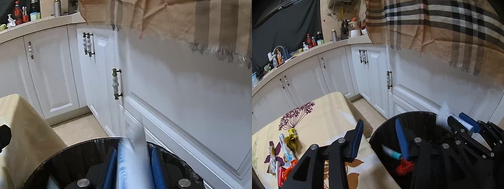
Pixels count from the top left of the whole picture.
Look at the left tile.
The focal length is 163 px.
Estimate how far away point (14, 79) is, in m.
0.830
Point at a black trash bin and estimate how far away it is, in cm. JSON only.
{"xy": [71, 155], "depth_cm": 27.3}
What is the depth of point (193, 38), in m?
0.203
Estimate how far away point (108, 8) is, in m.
0.377
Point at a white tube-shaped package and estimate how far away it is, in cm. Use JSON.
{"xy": [134, 179], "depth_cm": 8.7}
